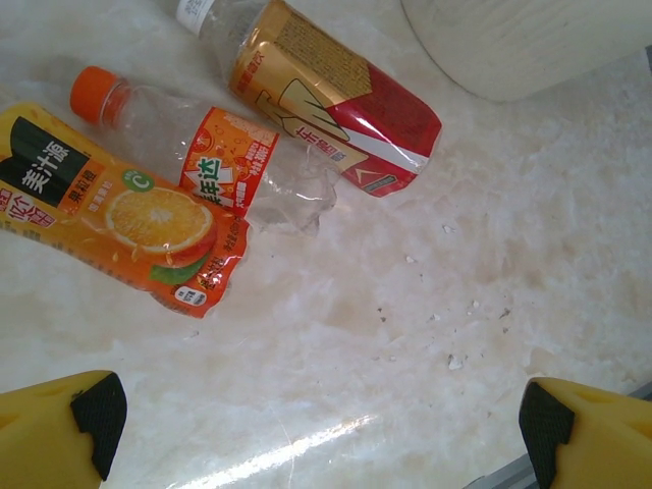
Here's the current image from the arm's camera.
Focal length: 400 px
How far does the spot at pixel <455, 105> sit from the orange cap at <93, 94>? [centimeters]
approx 31 cm

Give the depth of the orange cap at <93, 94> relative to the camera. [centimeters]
21 cm or so.

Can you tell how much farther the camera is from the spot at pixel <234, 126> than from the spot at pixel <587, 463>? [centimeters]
Around 15 cm deeper.

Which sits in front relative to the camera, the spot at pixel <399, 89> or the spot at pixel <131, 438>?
It looks like the spot at pixel <131, 438> is nearer.

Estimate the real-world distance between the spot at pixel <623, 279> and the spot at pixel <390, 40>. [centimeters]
~39 cm

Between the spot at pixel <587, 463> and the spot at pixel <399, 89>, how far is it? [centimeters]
Approximately 24 cm.

